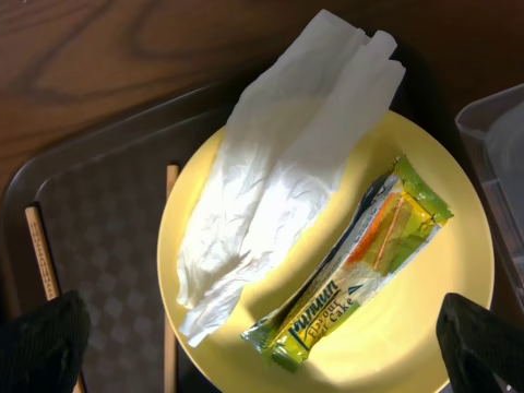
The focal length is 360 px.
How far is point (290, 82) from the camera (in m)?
0.191
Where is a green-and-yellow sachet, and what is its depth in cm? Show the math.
Pixel: (360, 268)
Edge pixels: (268, 357), (427, 185)
Span in pixels = √((427 − 268)² + (357 − 185)²) = 234 px
True span ≈ 13.4 cm
Distance = focal length × true span / span in pixels = 360 × 13.4 / 234 = 20.6 cm
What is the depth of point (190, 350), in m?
0.206
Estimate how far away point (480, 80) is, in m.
0.208
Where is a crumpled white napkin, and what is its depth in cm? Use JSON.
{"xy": [273, 187], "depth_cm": 19.8}
